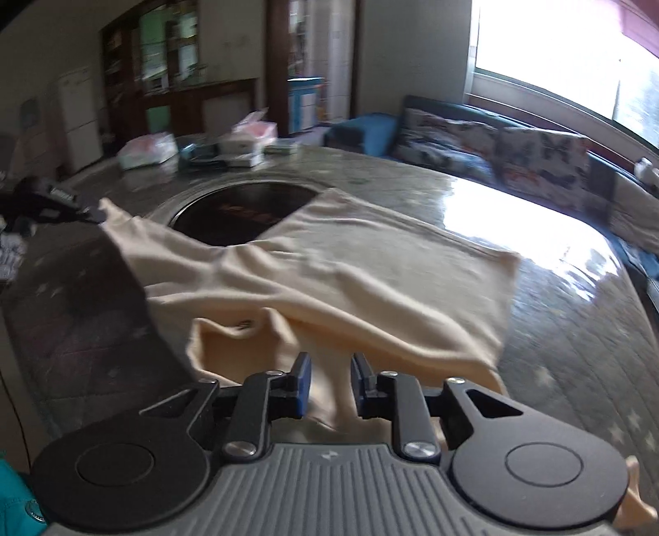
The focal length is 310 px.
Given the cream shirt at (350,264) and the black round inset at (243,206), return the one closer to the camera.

cream shirt

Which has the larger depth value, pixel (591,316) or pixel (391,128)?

pixel (391,128)

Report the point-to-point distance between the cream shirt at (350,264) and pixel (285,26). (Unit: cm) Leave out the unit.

270.4

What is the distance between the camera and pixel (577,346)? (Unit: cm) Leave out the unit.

23.1

